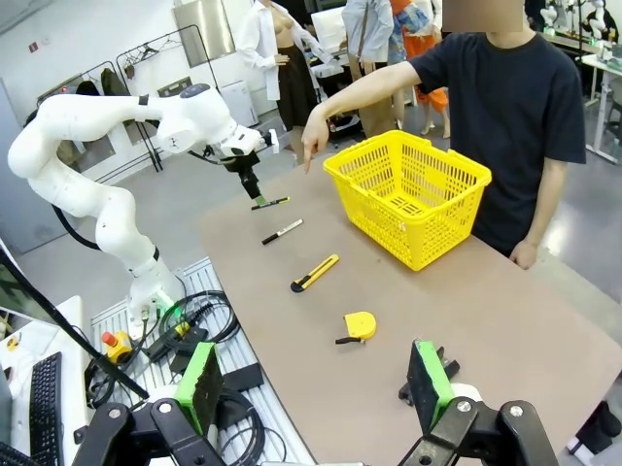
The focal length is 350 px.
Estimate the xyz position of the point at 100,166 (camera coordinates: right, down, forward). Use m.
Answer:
(-2.690, -1.018, 4.048)

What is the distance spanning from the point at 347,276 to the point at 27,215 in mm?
4001

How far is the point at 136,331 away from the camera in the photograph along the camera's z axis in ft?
3.268

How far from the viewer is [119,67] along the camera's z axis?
132.60 inches

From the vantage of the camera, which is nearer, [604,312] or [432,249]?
[432,249]

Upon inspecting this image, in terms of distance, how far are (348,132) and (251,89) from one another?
5.075 ft

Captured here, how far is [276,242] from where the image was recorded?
1052 mm

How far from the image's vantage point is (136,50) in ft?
11.029

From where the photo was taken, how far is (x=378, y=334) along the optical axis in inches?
27.70

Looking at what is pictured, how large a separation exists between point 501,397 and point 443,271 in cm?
32.3

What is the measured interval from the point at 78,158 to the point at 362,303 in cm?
447.6

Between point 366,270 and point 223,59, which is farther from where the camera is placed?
point 223,59

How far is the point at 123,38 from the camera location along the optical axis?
321.5cm

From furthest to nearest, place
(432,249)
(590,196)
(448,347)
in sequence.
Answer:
(590,196) → (432,249) → (448,347)

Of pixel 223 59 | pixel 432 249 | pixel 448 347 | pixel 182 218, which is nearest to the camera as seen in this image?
pixel 448 347

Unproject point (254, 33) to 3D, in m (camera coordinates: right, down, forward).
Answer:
(-0.334, -1.365, 2.006)

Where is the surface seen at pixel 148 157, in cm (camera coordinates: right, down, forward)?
(-208.3, -114.2, 428.8)

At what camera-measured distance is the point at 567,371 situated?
488 mm

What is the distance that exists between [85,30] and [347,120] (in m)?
3.217

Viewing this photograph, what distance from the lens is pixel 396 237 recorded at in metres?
0.770

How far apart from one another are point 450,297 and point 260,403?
1.545 ft

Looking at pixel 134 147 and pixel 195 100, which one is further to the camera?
pixel 134 147

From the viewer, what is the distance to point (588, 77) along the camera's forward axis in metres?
2.799
